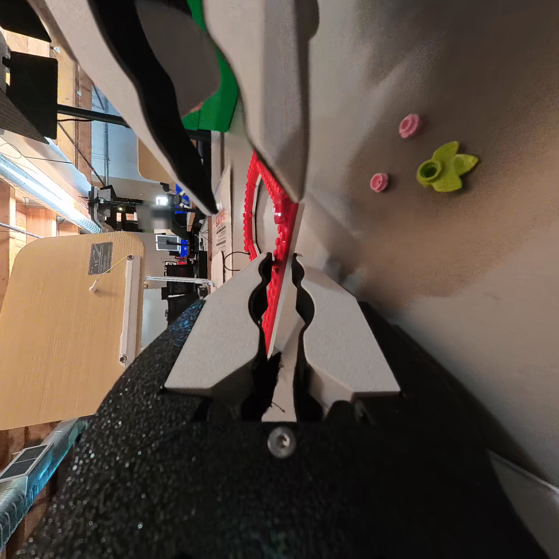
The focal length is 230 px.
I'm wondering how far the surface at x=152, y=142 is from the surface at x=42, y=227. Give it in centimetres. Roughly 630.0 cm.
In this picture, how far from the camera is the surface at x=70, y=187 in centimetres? Roughly 447.8 cm.
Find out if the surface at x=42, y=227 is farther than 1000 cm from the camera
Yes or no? No.
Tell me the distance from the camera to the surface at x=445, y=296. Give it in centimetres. Roughly 8.0 cm.
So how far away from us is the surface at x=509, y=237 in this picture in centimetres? Roughly 6.4 cm.
